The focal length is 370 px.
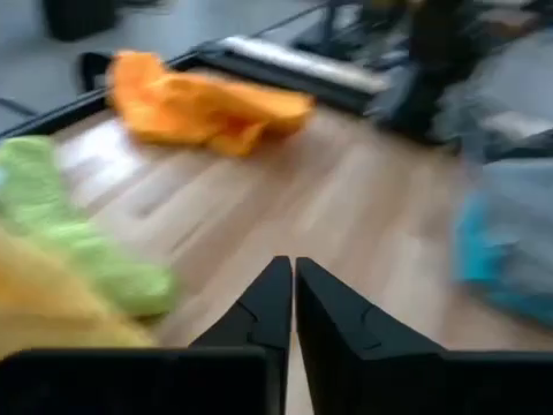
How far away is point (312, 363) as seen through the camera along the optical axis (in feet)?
0.268

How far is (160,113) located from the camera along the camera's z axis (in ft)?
1.434

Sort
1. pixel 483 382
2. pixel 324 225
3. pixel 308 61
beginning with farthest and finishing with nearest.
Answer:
pixel 308 61 → pixel 324 225 → pixel 483 382

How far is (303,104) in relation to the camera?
18.07 inches

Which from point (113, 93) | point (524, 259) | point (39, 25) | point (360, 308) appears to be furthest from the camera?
point (39, 25)

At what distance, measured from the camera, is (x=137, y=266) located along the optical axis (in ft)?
0.894

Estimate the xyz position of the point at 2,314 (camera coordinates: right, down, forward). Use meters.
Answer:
(-0.123, 0.048, 0.162)

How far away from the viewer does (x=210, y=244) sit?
330 mm

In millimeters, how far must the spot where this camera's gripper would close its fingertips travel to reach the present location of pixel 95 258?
209

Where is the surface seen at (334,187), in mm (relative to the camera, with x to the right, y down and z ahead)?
(64, -22, 415)

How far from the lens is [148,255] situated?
0.313 m

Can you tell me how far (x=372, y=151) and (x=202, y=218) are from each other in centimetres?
24.4

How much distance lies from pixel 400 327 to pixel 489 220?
31.0 cm

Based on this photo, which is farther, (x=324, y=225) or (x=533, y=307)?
(x=324, y=225)

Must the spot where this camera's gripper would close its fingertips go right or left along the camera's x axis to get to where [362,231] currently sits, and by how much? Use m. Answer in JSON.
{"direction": "right", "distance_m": 0.077}

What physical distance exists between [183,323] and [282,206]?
0.157 meters

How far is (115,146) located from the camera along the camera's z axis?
0.422m

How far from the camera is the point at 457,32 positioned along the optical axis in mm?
424

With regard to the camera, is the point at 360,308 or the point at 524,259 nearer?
the point at 360,308

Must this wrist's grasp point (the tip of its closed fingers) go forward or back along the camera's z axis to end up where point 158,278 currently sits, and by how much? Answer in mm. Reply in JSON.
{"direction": "forward", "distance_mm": 162}

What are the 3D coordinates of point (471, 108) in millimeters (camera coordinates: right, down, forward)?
(253, -128, 490)

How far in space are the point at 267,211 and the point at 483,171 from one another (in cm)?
20.9

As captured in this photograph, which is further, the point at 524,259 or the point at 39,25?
the point at 39,25

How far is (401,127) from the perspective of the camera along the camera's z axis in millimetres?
503

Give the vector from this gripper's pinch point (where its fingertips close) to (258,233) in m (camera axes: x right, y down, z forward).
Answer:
(-0.023, 0.004, 0.237)

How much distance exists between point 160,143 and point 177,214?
12.5 cm

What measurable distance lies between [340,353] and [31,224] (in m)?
0.306
